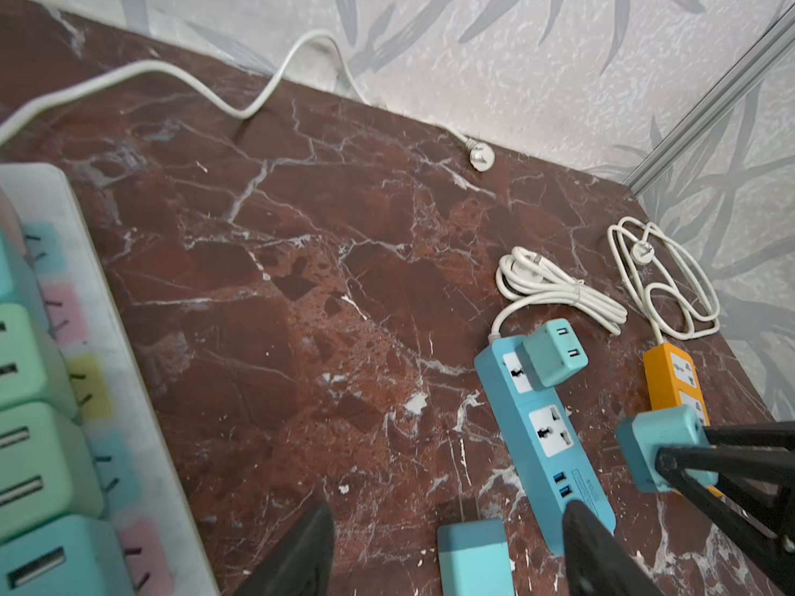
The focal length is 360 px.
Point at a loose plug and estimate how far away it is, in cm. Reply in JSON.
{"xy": [476, 569], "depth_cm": 22.1}
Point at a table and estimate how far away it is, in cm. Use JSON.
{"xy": [326, 276], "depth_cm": 30.5}
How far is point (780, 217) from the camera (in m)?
0.577
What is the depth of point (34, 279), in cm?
18.0
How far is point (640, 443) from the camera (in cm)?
22.5
